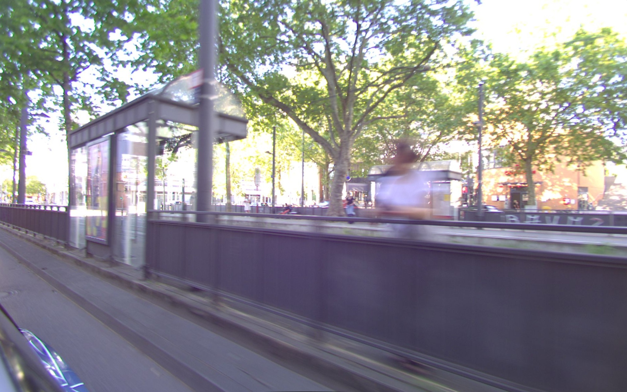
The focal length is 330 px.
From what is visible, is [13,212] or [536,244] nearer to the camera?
[536,244]

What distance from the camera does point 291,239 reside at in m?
11.5

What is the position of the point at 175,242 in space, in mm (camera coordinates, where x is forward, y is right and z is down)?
(8410, -3437, 1190)

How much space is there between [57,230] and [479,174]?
15714 mm

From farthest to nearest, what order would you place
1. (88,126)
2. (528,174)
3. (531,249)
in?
(528,174), (531,249), (88,126)

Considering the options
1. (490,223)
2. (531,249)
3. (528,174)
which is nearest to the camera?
(490,223)

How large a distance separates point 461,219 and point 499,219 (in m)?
0.18

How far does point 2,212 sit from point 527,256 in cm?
2022

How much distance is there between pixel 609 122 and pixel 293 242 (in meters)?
26.3

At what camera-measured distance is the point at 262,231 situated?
14.3m

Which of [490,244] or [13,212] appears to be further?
[13,212]

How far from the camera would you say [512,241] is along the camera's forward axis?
9880mm

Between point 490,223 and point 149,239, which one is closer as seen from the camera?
point 490,223

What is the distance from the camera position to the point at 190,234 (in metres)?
13.8

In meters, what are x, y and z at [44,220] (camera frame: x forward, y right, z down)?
(8.87, -7.18, 0.67)

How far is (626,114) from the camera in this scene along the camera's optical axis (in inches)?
947

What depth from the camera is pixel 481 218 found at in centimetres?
180

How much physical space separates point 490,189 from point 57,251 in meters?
54.0

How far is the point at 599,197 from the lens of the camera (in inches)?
1866

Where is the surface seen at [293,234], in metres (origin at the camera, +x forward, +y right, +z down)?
(13.61, -0.66, 1.59)

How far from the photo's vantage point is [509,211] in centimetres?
1436

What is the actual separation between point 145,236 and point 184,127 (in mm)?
4592

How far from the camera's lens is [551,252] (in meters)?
8.87
